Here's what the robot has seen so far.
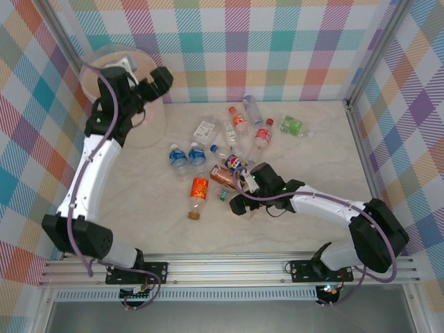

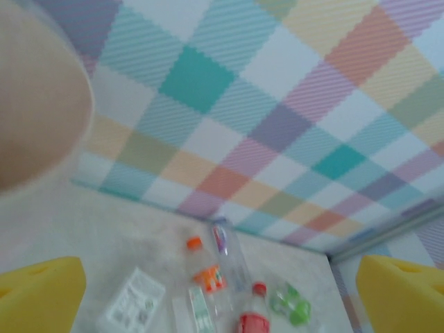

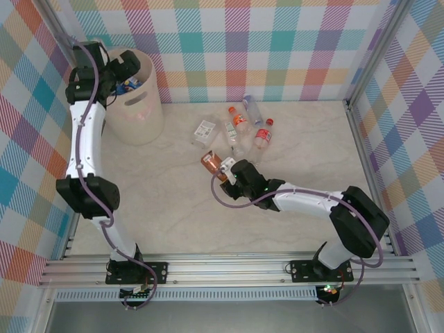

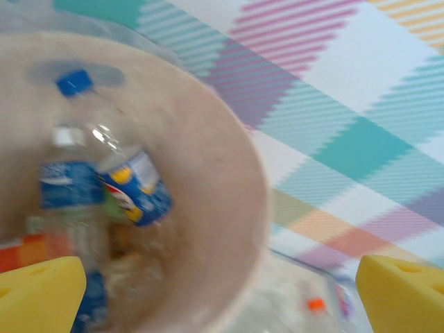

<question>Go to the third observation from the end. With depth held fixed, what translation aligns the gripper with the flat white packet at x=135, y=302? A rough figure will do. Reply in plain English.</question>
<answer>To line the gripper up with the flat white packet at x=135, y=302, it should move 0.12 m to the left and 0.29 m down.</answer>
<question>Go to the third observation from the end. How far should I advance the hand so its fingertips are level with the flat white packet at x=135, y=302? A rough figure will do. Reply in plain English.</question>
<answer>Measured along the approach axis, the fingertips are short of the flat white packet at x=135, y=302 by 0.21 m.</answer>
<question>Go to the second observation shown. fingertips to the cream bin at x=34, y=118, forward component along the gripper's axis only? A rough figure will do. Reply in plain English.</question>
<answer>Along the gripper's pointing direction, the cream bin at x=34, y=118 lies ahead of the fingertips by 0.24 m.</answer>
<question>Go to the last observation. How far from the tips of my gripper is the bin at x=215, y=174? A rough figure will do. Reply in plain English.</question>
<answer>Distance from the fingertips to the bin at x=215, y=174: 0.21 m.</answer>
